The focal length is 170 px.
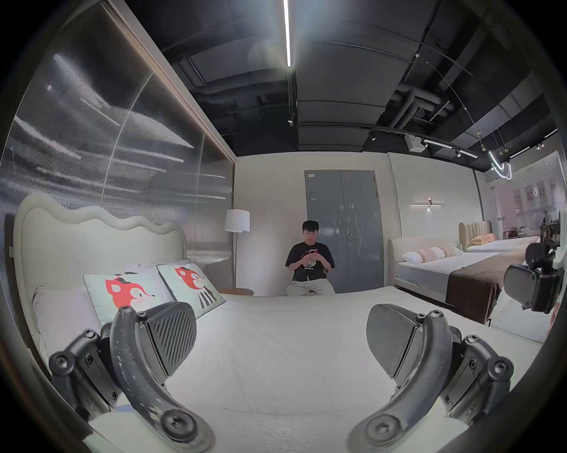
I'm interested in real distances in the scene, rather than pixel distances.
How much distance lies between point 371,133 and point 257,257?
287.0cm

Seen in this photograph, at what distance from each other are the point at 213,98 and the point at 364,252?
400.6 cm

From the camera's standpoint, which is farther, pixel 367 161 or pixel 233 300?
pixel 367 161

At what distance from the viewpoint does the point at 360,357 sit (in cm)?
46.2

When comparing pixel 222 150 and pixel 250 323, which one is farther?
pixel 222 150

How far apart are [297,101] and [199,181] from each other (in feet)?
5.543

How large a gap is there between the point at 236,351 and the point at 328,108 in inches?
107.63

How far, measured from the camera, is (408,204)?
284.1 centimetres

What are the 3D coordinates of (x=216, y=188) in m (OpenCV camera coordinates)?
(-1.061, -0.597, 2.473)

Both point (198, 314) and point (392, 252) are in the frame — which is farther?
point (392, 252)

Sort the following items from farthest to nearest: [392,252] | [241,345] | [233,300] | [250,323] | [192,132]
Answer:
[392,252]
[192,132]
[233,300]
[250,323]
[241,345]

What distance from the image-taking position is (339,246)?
2.923 m

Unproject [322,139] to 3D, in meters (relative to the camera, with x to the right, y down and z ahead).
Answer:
(0.705, -1.604, 2.798)

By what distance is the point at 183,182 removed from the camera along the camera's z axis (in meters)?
1.617

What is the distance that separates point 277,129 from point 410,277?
12.411 ft

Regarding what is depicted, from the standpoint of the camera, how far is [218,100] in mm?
2368

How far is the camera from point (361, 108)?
6.142 feet

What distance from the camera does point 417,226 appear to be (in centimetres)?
276.8

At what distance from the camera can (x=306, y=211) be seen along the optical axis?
118.64 inches

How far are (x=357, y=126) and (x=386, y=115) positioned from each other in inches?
60.73

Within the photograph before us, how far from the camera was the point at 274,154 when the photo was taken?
3.208 metres

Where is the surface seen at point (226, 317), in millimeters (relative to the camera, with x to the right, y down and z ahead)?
(-353, 563, 900)

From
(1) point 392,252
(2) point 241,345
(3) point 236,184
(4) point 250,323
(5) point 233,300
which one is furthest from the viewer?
(3) point 236,184
